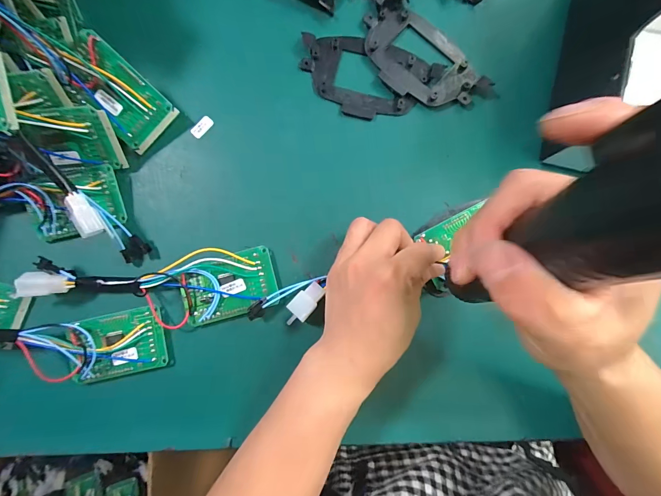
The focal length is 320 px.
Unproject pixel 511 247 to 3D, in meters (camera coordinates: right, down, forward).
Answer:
(0.067, 0.000, 0.119)

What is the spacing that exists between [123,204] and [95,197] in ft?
0.064

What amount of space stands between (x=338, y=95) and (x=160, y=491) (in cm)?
44.6

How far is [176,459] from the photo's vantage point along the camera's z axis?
35.8cm

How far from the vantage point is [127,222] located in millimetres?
264

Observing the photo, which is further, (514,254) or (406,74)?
(406,74)

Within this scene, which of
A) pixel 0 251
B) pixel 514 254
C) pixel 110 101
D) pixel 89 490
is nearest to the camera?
pixel 514 254

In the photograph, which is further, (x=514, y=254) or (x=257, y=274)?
(x=257, y=274)

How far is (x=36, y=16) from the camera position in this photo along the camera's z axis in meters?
0.249

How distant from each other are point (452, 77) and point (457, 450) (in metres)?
0.346

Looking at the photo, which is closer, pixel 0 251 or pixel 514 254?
pixel 514 254

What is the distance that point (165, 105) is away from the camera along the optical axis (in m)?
0.261

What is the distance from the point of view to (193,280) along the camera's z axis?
259 mm

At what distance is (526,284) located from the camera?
0.114 metres

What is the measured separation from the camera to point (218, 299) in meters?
0.256

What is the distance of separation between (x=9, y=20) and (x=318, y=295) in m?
0.278

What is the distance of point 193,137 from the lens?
0.907 feet

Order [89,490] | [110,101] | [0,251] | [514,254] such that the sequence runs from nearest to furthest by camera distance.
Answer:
[514,254] < [110,101] < [0,251] < [89,490]

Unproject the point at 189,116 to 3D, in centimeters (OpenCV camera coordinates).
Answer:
(-12.0, -11.1, 27.3)

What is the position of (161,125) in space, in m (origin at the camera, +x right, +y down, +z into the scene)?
(-0.139, -0.100, 0.264)

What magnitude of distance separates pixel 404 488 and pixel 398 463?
0.154 ft

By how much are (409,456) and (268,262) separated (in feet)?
0.738

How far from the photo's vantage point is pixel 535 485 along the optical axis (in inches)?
10.39
